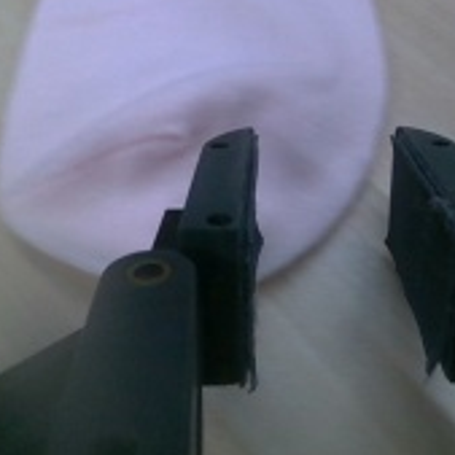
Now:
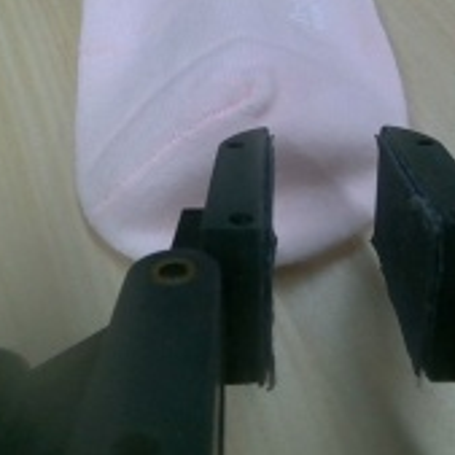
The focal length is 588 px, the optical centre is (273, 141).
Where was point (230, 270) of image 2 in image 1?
on the gripper
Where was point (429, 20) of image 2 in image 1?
out of view
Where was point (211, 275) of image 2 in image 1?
on the gripper
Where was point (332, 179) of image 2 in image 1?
moved
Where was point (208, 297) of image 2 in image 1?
on the gripper
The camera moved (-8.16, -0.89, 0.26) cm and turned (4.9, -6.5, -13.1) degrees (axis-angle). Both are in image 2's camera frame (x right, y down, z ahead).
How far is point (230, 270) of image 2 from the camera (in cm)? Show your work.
In image 1: it moves with the camera, so can't triangulate
Estimated depth ≈ 7.2 cm
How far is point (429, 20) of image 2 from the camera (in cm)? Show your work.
In image 1: out of view, so can't triangulate
Estimated depth ≈ 15.6 cm
